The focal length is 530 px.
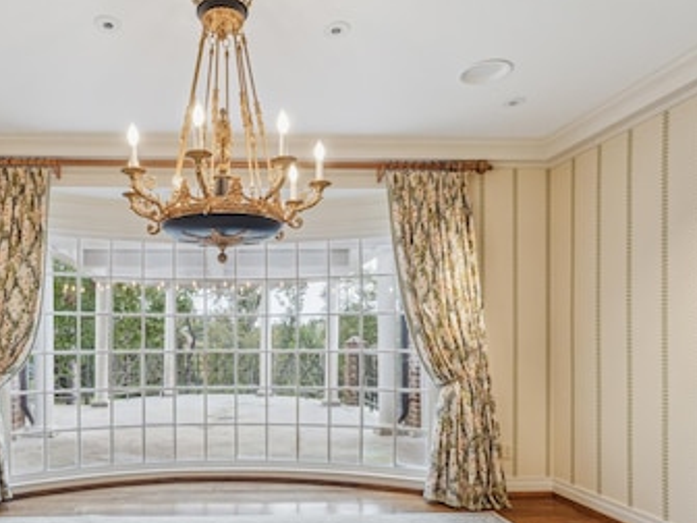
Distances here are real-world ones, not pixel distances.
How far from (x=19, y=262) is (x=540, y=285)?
4.23 meters

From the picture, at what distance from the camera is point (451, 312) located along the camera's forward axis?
4.50 metres

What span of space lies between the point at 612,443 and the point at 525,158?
2273 mm

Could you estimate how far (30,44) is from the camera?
2714 mm

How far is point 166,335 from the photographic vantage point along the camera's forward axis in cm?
466

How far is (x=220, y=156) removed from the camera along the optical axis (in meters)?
2.11

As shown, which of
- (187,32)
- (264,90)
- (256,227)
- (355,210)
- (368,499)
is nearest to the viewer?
(256,227)

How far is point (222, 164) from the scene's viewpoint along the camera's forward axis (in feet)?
6.82

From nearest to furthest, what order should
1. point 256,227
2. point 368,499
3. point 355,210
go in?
point 256,227 < point 368,499 < point 355,210

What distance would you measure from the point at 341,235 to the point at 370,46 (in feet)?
6.61

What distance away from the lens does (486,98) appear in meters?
3.98

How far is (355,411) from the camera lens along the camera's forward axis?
15.7ft

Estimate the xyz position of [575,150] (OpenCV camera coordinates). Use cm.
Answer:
(164, -79, 476)

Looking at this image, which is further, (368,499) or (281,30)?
(368,499)

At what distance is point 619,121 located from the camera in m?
4.26

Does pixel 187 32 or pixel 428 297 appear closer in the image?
pixel 187 32

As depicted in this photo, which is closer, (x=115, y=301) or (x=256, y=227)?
(x=256, y=227)

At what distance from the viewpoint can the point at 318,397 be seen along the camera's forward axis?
15.8 feet

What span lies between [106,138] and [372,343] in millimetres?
2839

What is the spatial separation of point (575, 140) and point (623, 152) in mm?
356

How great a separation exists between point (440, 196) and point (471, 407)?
1.70 m

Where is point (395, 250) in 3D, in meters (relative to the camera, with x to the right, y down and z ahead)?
(0.32, -0.06, 4.59)

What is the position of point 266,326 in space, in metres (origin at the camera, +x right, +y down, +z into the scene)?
(-0.80, 0.63, 4.94)
